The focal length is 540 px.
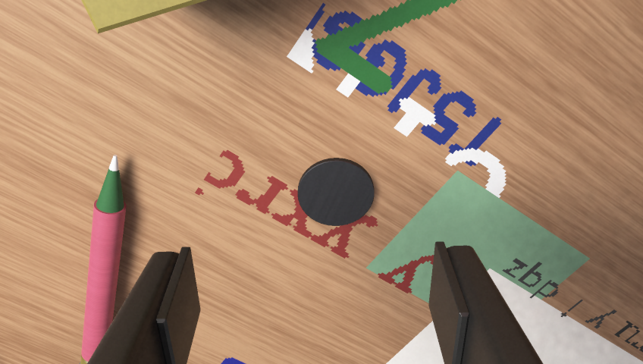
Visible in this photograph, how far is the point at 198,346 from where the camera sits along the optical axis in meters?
0.19

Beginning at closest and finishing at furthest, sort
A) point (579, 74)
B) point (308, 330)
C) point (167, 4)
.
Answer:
point (167, 4), point (579, 74), point (308, 330)

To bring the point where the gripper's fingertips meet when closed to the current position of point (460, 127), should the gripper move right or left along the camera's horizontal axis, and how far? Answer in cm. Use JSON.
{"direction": "right", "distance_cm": 3.9}

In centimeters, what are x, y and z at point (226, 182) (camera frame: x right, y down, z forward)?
(-2.7, 0.0, 15.6)

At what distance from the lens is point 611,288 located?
175 mm

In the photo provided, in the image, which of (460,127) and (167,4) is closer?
(167,4)

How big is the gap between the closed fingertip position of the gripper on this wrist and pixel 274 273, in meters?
0.08

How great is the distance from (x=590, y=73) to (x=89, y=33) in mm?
126

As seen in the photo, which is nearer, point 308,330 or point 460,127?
point 460,127

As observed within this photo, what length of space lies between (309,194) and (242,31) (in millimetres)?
49

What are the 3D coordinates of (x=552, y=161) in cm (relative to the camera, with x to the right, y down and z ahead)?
(6.5, -0.6, 15.2)

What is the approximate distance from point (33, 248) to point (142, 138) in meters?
0.05

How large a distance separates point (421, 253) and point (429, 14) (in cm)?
7.3

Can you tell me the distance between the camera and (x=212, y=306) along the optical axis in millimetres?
180

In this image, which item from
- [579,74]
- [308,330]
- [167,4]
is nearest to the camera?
[167,4]

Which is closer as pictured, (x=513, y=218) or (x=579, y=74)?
(x=579, y=74)

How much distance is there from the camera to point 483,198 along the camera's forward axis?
0.16m

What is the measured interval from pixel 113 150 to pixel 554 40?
120mm

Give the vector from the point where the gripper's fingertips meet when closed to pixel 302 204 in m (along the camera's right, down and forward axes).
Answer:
(-0.004, -0.010, 0.061)

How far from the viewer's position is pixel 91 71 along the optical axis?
139mm

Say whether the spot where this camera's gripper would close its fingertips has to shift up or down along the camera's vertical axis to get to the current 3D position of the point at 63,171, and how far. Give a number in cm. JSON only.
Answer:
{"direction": "up", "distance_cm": 2.0}

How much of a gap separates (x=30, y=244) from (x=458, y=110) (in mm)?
133

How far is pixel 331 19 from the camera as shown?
13.2 cm

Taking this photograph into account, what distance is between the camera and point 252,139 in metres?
0.15

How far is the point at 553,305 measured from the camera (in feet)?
0.59

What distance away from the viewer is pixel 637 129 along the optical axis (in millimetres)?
147

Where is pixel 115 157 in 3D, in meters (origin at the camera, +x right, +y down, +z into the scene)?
(-0.055, -0.007, 0.146)
